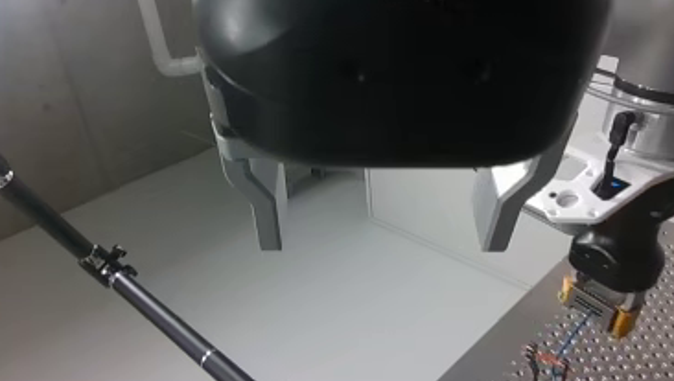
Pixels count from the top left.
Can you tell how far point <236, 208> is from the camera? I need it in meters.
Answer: 2.40 meters
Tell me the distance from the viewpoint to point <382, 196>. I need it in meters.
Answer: 2.09 meters
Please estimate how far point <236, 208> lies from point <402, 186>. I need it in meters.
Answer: 0.78 meters
